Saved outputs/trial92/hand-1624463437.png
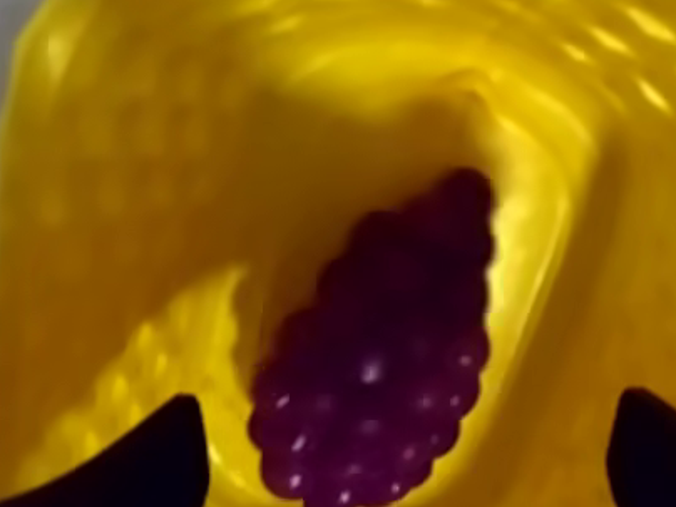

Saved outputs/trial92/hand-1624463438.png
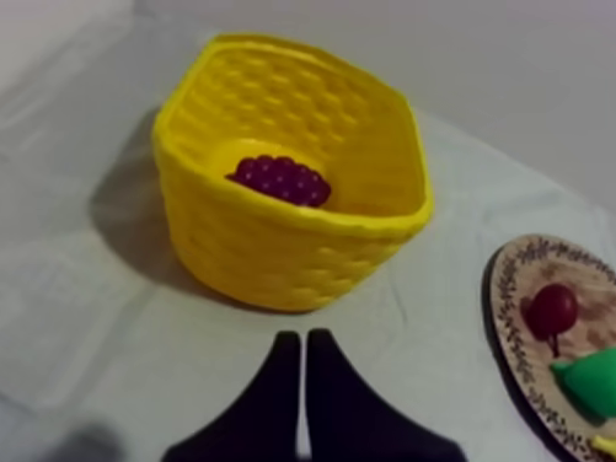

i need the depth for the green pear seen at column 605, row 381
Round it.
The green pear seen at column 605, row 381 is at a depth of 13 inches.
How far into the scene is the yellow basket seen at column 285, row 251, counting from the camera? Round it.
Along the camera's viewing axis, the yellow basket seen at column 285, row 251 is 11 inches out.
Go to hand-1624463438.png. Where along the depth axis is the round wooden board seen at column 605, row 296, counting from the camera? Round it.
The round wooden board seen at column 605, row 296 is at a depth of 19 inches.
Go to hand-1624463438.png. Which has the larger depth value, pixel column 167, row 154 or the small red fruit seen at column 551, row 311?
Of pixel column 167, row 154 and the small red fruit seen at column 551, row 311, the one farther from the camera is the small red fruit seen at column 551, row 311.
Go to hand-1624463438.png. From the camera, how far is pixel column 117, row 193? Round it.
Looking through the camera, pixel column 117, row 193 is about 15 inches away.
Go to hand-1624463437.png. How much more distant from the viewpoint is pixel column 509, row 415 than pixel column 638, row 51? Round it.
The depth gap between pixel column 638, row 51 and the farther pixel column 509, row 415 is 4 inches.
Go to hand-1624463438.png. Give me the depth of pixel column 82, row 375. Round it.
From the lens, pixel column 82, row 375 is about 11 inches away.
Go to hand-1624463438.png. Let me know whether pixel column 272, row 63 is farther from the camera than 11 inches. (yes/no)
yes
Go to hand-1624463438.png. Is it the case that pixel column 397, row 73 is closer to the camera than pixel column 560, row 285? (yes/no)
no
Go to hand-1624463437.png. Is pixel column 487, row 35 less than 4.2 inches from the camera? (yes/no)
no
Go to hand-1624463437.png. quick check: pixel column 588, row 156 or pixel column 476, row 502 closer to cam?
Of pixel column 588, row 156 and pixel column 476, row 502, the shallower in depth is pixel column 588, row 156.
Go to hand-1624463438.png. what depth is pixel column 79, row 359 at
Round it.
Pixel column 79, row 359 appears at a camera distance of 11 inches.
